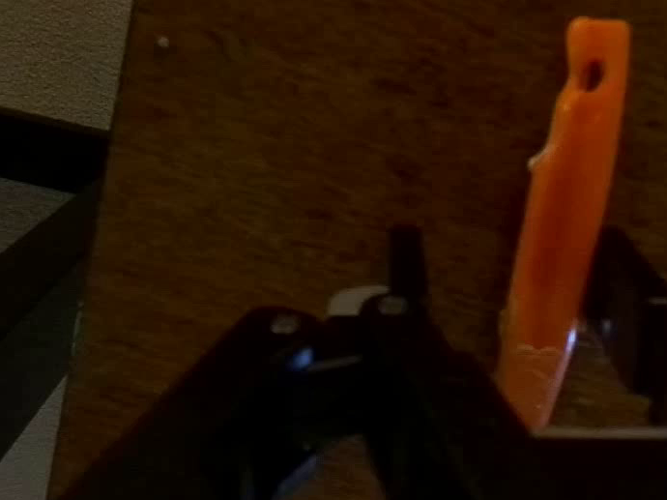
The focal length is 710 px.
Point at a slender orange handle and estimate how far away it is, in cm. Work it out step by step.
Position in the image: (573, 185)
Edge pixels: (524, 215), (600, 229)
Size in the image = √((600 − 524)² + (229 − 215)²) = 77 px
Actual size ≈ 1.7 cm
Distance from the camera = focal length × actual size / size in the image = 710 × 1.7 / 77 = 15.7 cm
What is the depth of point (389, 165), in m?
0.17
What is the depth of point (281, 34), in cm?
15.6
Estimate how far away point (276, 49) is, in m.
0.16
